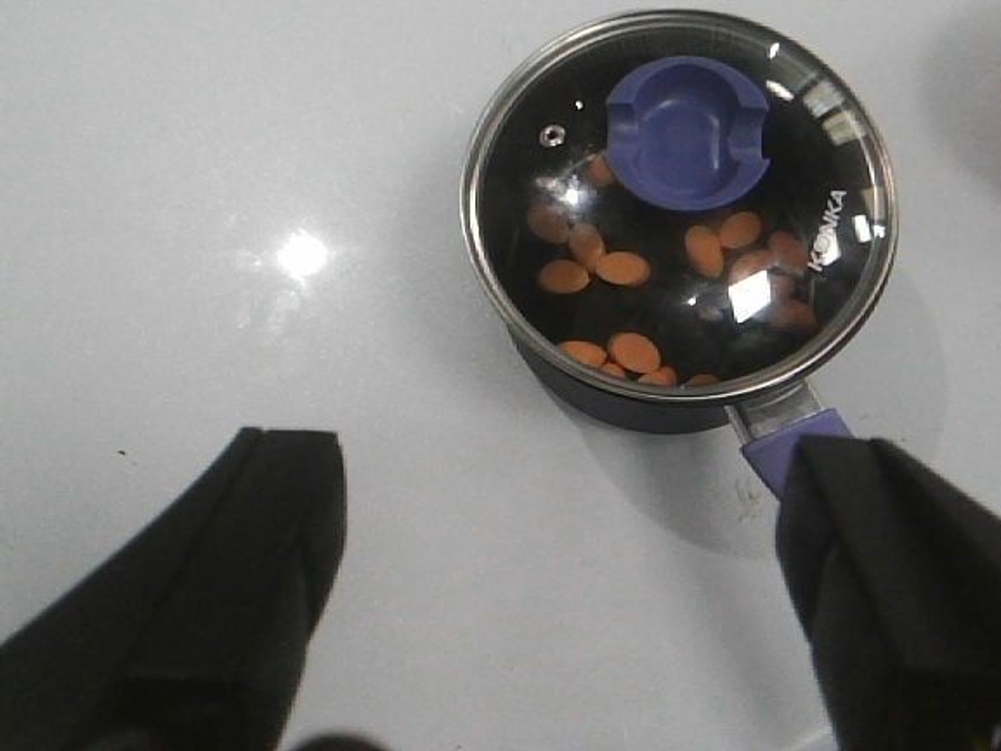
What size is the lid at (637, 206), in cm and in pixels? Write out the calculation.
Physical size ~ 17.0 cm
Endpoints: (464, 206), (892, 206)
Apparent size = 892 - 464 = 428 px
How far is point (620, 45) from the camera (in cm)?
36.9
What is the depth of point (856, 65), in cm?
46.5
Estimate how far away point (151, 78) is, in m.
0.477
